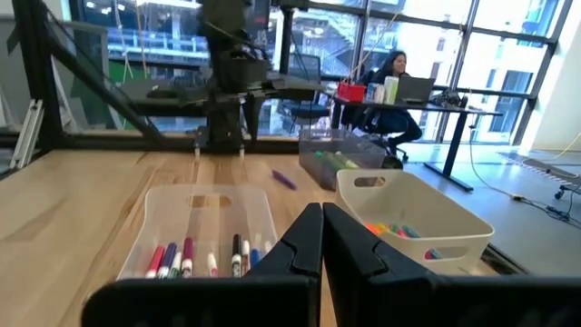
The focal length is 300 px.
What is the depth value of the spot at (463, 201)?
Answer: 2.73 m.
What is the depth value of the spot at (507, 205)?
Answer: 2.73 m.
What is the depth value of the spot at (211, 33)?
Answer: 0.41 m.
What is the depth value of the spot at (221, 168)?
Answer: 0.65 m.
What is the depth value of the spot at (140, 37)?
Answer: 3.23 m.
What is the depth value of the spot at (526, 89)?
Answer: 4.29 m.
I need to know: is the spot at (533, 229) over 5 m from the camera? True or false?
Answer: False.
